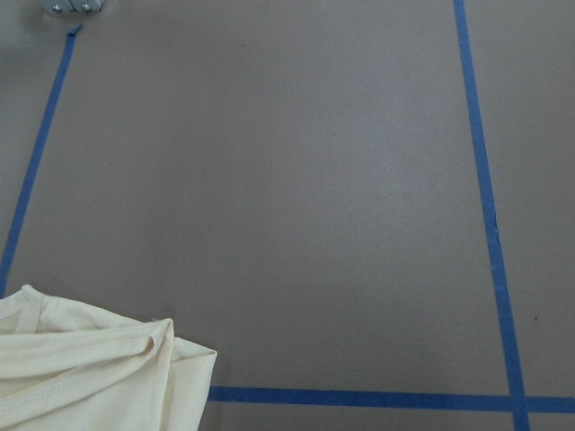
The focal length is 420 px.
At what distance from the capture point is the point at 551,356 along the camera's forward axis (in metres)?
0.287

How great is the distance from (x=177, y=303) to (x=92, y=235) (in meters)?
0.098

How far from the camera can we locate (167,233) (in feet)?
1.133

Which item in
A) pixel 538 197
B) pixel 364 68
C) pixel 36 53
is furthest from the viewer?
pixel 36 53

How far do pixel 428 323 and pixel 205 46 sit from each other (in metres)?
0.332

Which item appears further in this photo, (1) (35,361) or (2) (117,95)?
(2) (117,95)

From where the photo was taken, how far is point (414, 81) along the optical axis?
38.3 cm

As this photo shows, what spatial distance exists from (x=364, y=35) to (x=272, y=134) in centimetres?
14.1

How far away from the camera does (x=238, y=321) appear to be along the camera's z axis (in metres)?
0.314

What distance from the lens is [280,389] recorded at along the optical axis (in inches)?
11.55

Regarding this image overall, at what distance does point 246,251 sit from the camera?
1.095ft

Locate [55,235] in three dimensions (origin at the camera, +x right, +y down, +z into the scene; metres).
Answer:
(-0.198, 0.018, 0.352)

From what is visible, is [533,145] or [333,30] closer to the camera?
[533,145]

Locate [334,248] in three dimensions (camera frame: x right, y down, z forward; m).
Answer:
(0.036, 0.027, 0.329)

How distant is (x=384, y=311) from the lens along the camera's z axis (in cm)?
30.8

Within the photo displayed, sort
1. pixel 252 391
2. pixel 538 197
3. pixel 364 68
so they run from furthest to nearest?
1. pixel 364 68
2. pixel 538 197
3. pixel 252 391

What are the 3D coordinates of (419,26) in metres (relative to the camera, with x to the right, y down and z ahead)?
(0.128, -0.185, 0.408)

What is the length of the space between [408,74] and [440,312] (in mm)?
218

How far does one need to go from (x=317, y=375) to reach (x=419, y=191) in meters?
0.166

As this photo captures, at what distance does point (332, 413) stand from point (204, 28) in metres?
0.378

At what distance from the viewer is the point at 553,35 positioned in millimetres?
391

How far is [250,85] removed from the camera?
397mm
